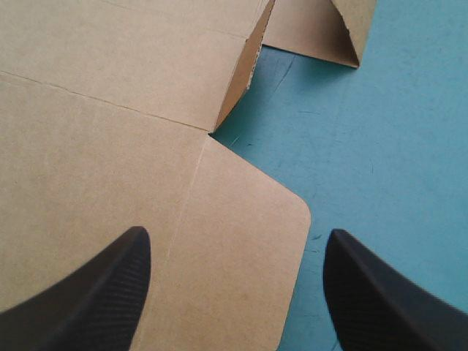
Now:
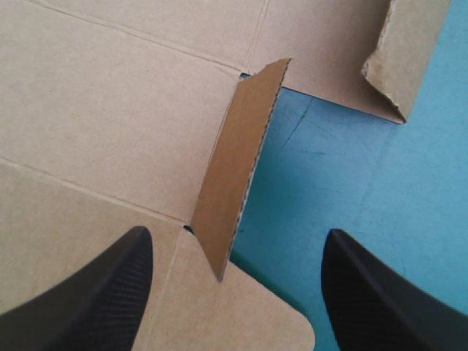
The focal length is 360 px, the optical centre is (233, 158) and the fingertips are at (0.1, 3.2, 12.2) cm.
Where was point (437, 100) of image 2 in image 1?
[379, 54]
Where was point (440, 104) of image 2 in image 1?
[381, 56]
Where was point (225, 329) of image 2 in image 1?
[240, 213]
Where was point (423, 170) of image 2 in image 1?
[375, 97]
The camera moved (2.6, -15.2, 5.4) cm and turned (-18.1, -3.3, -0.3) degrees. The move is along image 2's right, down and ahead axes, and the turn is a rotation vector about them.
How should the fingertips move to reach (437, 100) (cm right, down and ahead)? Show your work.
Same point in image 1: (379, 54)
Lens distortion: small
Without the rotation = (379, 54) rotated by (18.1, 3.3, 0.3) degrees = (431, -91)
Parallax in y = -91 - 100 = -191 px
Pixels from centre = -91 - 158 = -249 px
Depth = (focal length * move down - pixels from centre * move ahead) / parallax = (360 * (-15.2) - (-249) * 5.4) / (-191) = (-5472 - (-1344.6)) / (-191) = -4127.4 / (-191) = 21.6 cm
Right of the camera: about 12.1 cm
Down from the camera: about -3.4 cm
From the fingertips = (right, down, depth) - fingertips = (12.1, -3.4, 21.6) - (0.1, 3.2, 12.2) = (12.0, -6.6, 9.4) cm
Between the fingers? no
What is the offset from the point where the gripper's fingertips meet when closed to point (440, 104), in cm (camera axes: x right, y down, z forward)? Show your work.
Same point in image 1: (381, 56)
Lens distortion: small
Without the rotation = (381, 56) rotated by (18.1, 3.3, 0.3) degrees = (434, -89)
Parallax in y = -89 - 104 = -193 px
Pixels from centre = -89 - 158 = -247 px
Depth = (focal length * move down - pixels from centre * move ahead) / parallax = (360 * (-15.2) - (-247) * 5.4) / (-193) = (-5472 - (-1333.8)) / (-193) = -4138.2 / (-193) = 21.4 cm
Right of the camera: about 12.1 cm
Down from the camera: about -3.2 cm
From the fingertips = (right, down, depth) - fingertips = (12.1, -3.2, 21.4) - (0.1, 3.2, 12.2) = (12.0, -6.4, 9.2) cm
Between the fingers? no
